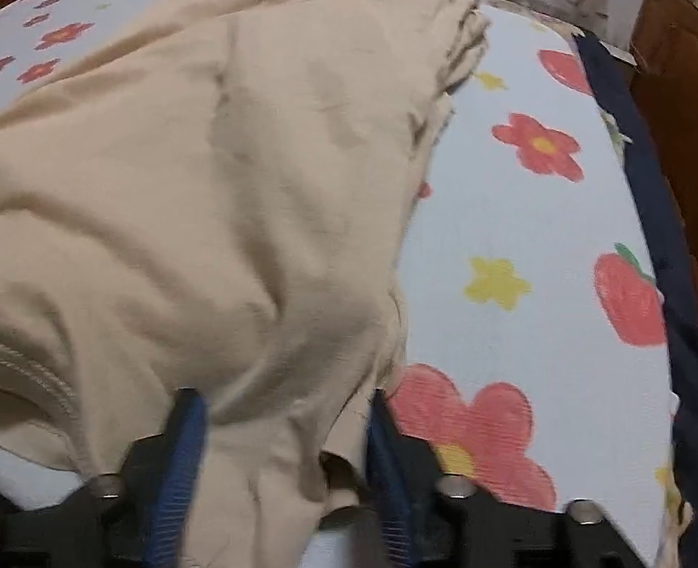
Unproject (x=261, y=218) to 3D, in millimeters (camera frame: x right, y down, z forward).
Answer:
(-27, -20, 135)

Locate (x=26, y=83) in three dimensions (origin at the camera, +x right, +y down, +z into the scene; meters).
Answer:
(-0.216, -0.142, 0.226)

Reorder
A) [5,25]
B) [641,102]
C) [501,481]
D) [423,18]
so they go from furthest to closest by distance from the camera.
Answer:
[641,102] → [5,25] → [423,18] → [501,481]

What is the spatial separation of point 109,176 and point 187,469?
112mm

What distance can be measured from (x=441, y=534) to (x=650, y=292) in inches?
6.38

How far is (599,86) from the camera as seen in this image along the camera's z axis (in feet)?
2.831

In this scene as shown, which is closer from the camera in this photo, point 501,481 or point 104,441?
point 104,441

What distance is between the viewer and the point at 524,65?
274 millimetres

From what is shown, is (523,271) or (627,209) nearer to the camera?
(523,271)

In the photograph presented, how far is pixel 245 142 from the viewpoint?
0.153 m

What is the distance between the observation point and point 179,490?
78 millimetres

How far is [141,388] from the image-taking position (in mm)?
106

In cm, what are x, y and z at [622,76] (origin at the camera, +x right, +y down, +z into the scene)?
(76.5, -54.9, 95.6)

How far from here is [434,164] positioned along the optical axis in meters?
0.194

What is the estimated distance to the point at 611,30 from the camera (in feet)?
5.076

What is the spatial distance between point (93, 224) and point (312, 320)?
0.078 metres

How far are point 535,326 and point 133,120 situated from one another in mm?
181

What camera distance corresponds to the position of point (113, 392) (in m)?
0.103

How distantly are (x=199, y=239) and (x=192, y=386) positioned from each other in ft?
0.152

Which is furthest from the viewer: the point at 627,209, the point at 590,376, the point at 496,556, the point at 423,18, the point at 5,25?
the point at 5,25

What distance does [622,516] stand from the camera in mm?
115

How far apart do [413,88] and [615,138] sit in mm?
742

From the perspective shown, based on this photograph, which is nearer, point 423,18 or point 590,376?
point 590,376
